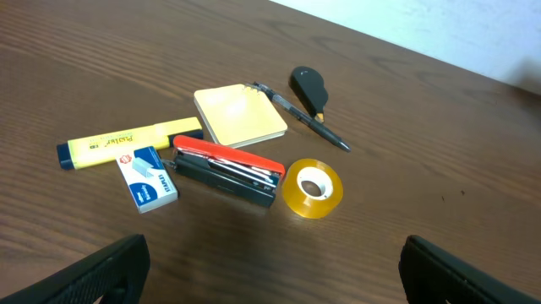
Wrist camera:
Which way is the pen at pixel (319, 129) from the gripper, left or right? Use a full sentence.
Horizontally, the pen at pixel (319, 129) is offset from the gripper to the right.
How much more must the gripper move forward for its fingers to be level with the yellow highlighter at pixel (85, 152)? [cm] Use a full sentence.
The along-axis distance from the fingertips to the yellow highlighter at pixel (85, 152) works out to 12.6 cm.
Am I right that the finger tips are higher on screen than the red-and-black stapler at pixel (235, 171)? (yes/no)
No.
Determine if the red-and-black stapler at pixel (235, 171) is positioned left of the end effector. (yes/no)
Yes.
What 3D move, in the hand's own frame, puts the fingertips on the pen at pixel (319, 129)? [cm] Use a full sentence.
The fingertips will meet the pen at pixel (319, 129) after a gripper-frame move of 5.6 cm to the right, 4.6 cm down and 23.1 cm forward.
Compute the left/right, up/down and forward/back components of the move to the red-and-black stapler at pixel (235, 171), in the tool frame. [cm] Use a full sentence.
In the end effector's own frame, reaching the red-and-black stapler at pixel (235, 171) takes a move of 3.2 cm to the left, 5.0 cm down and 13.9 cm forward.
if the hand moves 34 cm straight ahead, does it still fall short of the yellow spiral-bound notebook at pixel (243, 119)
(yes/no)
No.
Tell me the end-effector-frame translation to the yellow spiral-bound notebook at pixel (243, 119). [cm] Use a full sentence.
The fingertips will meet the yellow spiral-bound notebook at pixel (243, 119) after a gripper-frame move of 3.1 cm to the left, 2.6 cm down and 20.8 cm forward.
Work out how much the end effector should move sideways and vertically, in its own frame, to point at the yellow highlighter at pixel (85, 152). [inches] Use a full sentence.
In the gripper's frame, pointing the fingers straight at the yellow highlighter at pixel (85, 152) calls for a shift of 5.9 in to the left and 1.0 in down.
